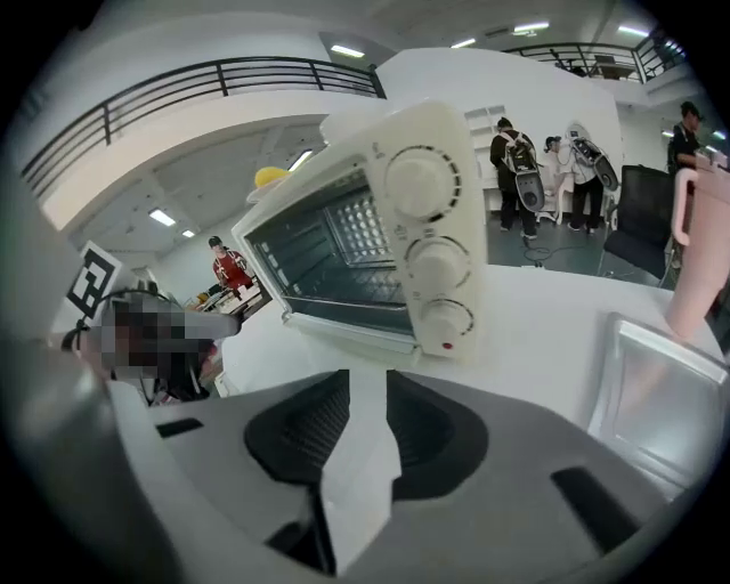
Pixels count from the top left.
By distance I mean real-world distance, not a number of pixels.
need distance the spot at pixel <448, 186> to the spot at pixel <518, 364>
Spell it out.
Twenty-three centimetres
quick check: the spot at pixel <448, 186> or the spot at pixel <518, 364> closer to cam?
The spot at pixel <448, 186>
Which is closer to where the photo was taken from, the spot at pixel <353, 373> or the spot at pixel <378, 226>?
The spot at pixel <353, 373>
